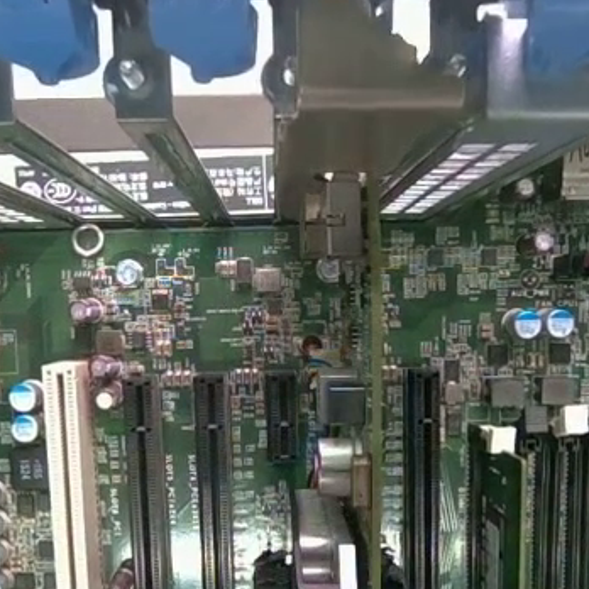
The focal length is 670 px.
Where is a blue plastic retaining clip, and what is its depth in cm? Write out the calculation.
Position in the image: (203, 14)
Edges: (149, 22), (256, 22)
Size in the image = 256 - 149 = 107 px
Actual size ≈ 1.2 cm
Depth = focal length × actual size / size in the image = 670 × 1.2 / 107 = 7.5 cm
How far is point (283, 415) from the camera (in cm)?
19.0
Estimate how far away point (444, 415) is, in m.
0.200
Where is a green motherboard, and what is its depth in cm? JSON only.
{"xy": [175, 300], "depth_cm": 19.5}
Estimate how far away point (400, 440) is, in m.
0.197
